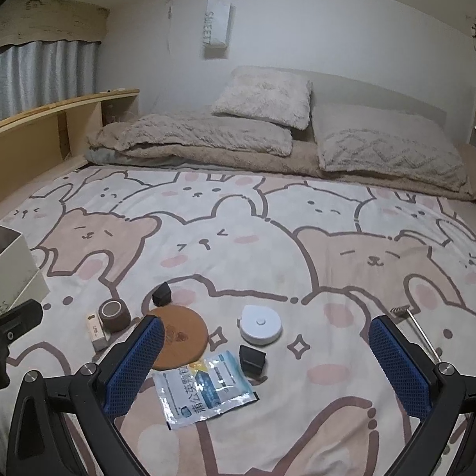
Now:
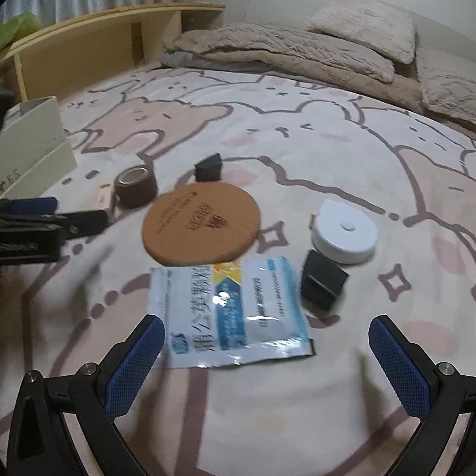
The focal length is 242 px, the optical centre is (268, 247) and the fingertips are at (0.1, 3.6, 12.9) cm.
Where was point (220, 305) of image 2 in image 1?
[200, 386]
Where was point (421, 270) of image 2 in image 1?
[316, 333]
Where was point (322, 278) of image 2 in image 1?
[251, 359]
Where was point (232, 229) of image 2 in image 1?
[192, 340]
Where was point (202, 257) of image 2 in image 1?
[180, 361]
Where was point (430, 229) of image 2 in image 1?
[322, 300]
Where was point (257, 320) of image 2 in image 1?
[222, 389]
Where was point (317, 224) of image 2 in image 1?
[241, 325]
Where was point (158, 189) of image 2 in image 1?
[130, 315]
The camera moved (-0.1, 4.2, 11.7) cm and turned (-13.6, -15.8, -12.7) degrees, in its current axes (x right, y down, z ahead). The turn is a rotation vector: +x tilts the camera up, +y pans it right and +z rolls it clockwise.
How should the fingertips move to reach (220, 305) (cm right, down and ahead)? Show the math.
Match in image 1: (200, 386)
Lens distortion: too large to triangulate
Depth by eye ≈ 13.5 cm
Right of the camera = (x − centre x) × depth ÷ focal length = (220 − 268) × 13.5 ÷ 242 = -2.7 cm
Down from the camera = (y − centre y) × depth ÷ focal length = (305 − 247) × 13.5 ÷ 242 = 3.2 cm
From the fingertips = (right, down, depth) − fingertips = (-2.7, 3.2, 13.5) − (0.1, 3.6, 12.9) = (-2.8, -0.4, 0.6) cm
Between the fingers? maybe
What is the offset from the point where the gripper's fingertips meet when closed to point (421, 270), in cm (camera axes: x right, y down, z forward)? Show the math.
Match in image 1: (316, 333)
Lens distortion: too large to triangulate
Depth by eye ≈ 16.7 cm
Right of the camera ≈ 12.4 cm
Down from the camera ≈ 1.8 cm
From the fingertips = (right, down, depth) − fingertips = (12.4, 1.8, 16.7) − (0.1, 3.6, 12.9) = (12.3, -1.8, 3.8) cm
Between the fingers? no
